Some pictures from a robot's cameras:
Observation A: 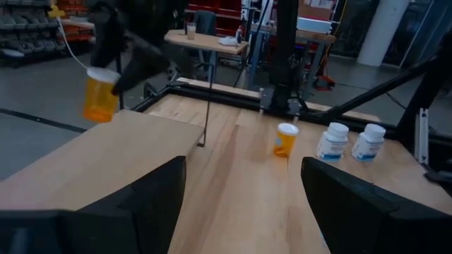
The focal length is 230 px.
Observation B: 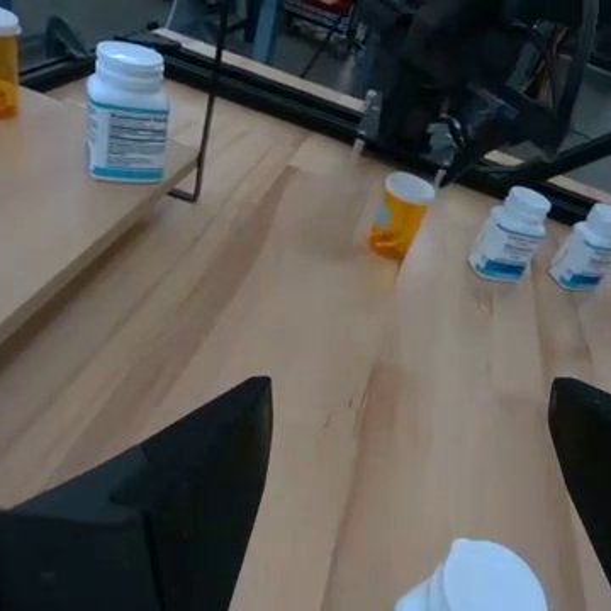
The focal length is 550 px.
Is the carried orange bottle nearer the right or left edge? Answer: Right.
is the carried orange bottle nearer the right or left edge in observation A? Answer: Left.
